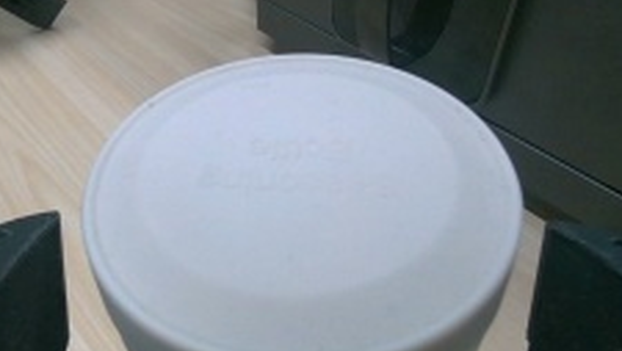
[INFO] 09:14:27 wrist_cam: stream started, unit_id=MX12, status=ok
please estimate depth for the jar located at (299, 261)
(Unit: cm) 9.4
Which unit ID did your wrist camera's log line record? The log line recorded the unit ID MX12.
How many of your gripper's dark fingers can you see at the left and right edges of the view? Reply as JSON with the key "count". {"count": 2}
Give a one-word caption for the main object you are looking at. Container
Which of these two is further from the camera: point (529, 31), point (413, 269)? point (529, 31)
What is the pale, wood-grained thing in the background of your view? A wooden surface
Point (380, 34) — depth, in cm? 21.4
What's the depth of point (70, 156) in this frame, in cm? 26.2
